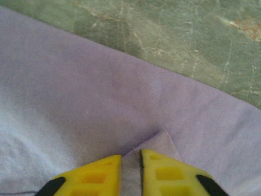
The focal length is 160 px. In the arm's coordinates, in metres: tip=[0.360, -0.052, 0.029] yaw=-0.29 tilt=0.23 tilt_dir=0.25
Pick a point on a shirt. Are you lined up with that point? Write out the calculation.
Shirt: pixel (82, 102)
Spot straight below the gripper: (125, 141)
Error right in the picture: about -0.026 m
Error up in the picture: about 0.030 m
Picture right, in the arm's axes = (cos(yaw), sin(yaw)) = (cos(-0.29), sin(-0.29)) = (0.958, -0.286)
Picture up, in the arm's axes = (-sin(yaw), cos(yaw)) = (0.286, 0.958)
Move = error right * picture right + error up * picture up = -0.026 * (0.958, -0.286) + 0.030 * (0.286, 0.958) = (-0.016, 0.036) m
Goal = tip + move = (0.360, -0.052) + (-0.016, 0.036) = (0.344, -0.016) m
Distance to move = sqrt((-0.016)^2 + 0.036^2) = 0.039 m
Lined up (within 0.02 m)? 0.039 >= 0.02, so no
